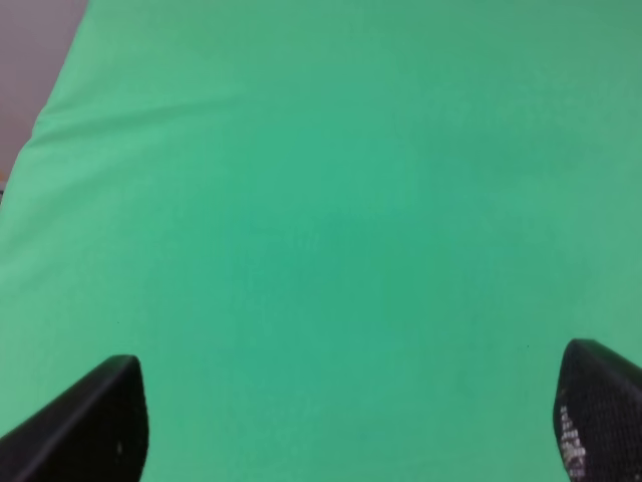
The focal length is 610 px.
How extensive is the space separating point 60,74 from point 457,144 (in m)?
0.328

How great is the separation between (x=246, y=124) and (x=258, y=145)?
0.93 inches

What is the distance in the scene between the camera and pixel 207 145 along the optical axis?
459 mm

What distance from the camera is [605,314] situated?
365mm

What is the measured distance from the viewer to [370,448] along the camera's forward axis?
0.334 meters

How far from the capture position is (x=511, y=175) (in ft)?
1.386

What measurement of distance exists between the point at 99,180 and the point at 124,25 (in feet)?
0.556

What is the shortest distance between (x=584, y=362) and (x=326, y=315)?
10.98 inches

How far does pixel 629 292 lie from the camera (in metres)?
0.371

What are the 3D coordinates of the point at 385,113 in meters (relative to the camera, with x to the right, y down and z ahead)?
(0.050, -0.093, 0.461)

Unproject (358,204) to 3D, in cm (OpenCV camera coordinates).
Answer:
(2.7, -2.3, 42.0)

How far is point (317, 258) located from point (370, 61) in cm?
18.4

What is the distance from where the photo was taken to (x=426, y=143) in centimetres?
44.3

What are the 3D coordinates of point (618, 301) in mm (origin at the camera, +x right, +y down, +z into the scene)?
(178, 38, 368)

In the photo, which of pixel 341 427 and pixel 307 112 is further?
pixel 307 112

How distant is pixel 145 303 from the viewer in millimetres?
392

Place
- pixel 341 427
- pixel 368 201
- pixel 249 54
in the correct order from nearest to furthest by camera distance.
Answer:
pixel 341 427, pixel 368 201, pixel 249 54

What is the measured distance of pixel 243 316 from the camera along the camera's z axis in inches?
15.03

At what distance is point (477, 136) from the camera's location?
1.452 ft

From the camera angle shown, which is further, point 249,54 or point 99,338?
point 249,54

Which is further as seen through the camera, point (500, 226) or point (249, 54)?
point (249, 54)

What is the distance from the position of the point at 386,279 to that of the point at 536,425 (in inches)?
4.67

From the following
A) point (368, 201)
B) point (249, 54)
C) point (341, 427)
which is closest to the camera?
point (341, 427)
